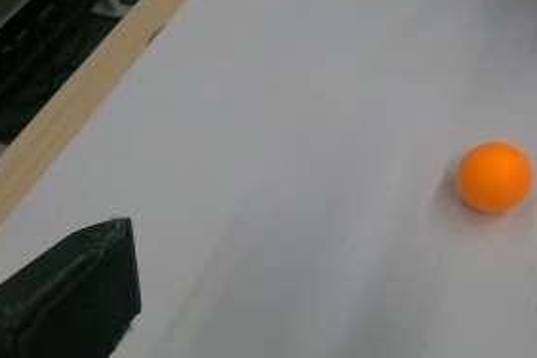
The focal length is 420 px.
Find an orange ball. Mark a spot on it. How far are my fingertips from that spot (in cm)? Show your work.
Where the fingertips would meet: pixel (338, 233), depth ≈ 11.4 cm
Orange ball: pixel (494, 172), depth ≈ 22.4 cm
Forward = object depth - fingertip depth = 22.4 - 11.4 = 11.0 cm
Right of the fingertips ≈ 9.4 cm
Down from the fingertips ≈ -2.6 cm
Total distance = √(forward² + right² + down²) = √(11.0² + 9.4² + (-2.6)²) = 14.7 cm
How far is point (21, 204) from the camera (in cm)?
33.9
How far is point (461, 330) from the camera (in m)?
0.223
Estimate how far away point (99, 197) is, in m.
0.326
